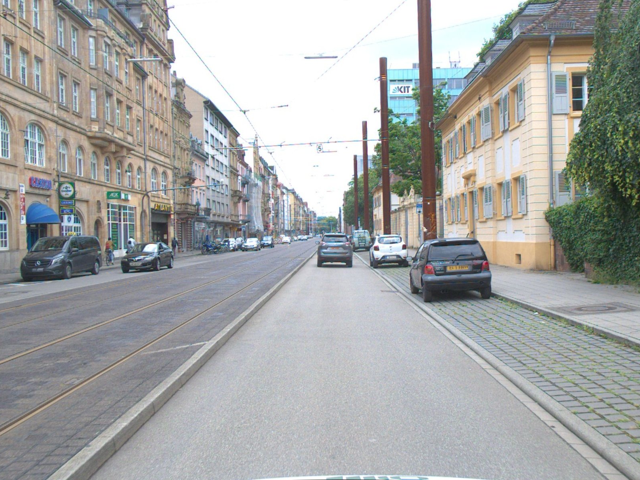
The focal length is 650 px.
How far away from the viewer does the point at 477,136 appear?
28.8 meters

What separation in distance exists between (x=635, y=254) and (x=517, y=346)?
24.7 ft

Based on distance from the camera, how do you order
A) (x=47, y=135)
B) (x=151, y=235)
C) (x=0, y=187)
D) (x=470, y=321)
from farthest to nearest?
1. (x=151, y=235)
2. (x=47, y=135)
3. (x=0, y=187)
4. (x=470, y=321)

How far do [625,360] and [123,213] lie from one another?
172ft

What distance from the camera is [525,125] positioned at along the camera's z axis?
2234 cm

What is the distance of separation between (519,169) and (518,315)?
12622 mm

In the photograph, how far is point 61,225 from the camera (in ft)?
130

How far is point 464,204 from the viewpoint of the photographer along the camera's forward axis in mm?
32924

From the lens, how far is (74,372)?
280 inches

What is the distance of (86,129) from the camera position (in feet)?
146

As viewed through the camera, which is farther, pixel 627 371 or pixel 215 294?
pixel 215 294

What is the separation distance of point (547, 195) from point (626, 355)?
14.7 metres

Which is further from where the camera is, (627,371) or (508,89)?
(508,89)

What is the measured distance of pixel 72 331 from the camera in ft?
34.0

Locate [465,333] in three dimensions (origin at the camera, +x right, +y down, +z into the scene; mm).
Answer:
(2277, 1385, 10038)

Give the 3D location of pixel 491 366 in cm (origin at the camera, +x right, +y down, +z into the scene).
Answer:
(206, 145, 770)

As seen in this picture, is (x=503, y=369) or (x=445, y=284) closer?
(x=503, y=369)

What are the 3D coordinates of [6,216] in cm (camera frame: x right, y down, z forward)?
(-1628, -117, 3415)

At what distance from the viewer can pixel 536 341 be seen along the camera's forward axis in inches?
349

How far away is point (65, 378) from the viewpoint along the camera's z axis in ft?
22.1

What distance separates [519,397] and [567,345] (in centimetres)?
271

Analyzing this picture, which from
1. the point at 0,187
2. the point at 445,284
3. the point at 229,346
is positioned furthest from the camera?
the point at 0,187

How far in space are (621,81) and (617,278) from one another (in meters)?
4.62
